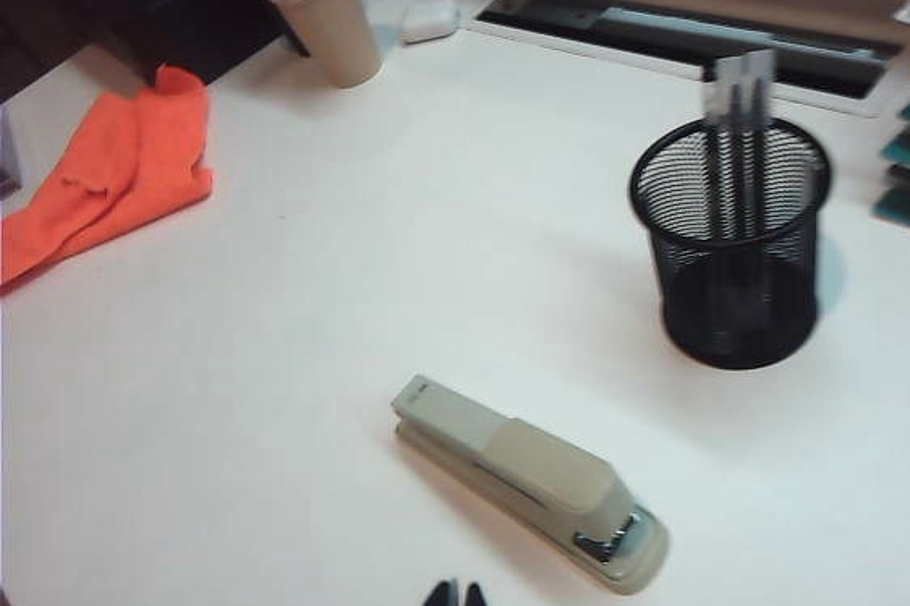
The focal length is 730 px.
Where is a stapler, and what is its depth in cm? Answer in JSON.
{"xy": [528, 478], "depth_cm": 31.8}
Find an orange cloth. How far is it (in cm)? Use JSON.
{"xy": [107, 174], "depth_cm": 65.5}
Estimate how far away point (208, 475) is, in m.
0.435
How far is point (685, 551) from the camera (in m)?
0.333
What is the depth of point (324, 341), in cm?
48.2
